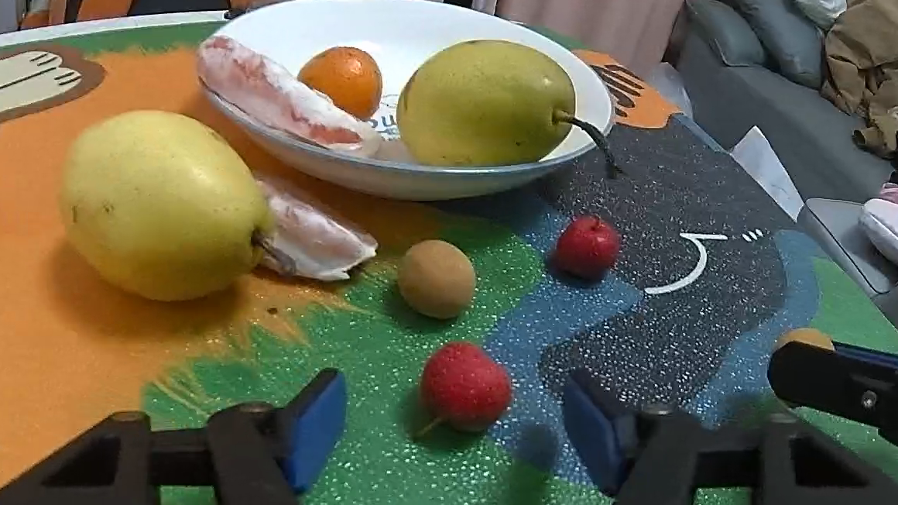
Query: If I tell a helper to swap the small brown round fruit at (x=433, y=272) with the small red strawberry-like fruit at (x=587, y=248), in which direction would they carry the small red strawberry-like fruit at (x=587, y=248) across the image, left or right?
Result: Left
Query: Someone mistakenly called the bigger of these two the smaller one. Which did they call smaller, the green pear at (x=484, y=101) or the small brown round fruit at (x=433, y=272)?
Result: The green pear
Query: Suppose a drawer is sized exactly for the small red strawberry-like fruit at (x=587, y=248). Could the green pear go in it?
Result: No
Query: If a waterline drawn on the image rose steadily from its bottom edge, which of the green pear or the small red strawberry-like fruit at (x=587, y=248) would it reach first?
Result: The small red strawberry-like fruit
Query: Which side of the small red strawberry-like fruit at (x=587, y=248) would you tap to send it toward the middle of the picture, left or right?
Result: Right
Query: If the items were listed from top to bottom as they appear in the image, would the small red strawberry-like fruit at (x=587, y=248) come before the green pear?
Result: No
